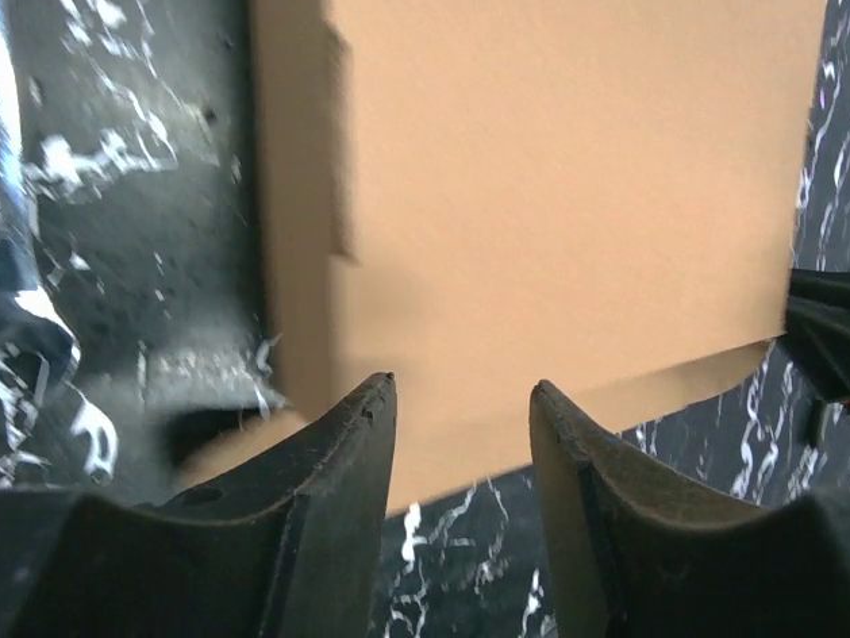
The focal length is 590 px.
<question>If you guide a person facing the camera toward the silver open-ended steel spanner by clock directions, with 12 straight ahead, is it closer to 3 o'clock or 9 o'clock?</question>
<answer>3 o'clock</answer>
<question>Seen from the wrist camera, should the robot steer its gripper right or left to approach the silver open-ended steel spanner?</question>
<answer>left</answer>
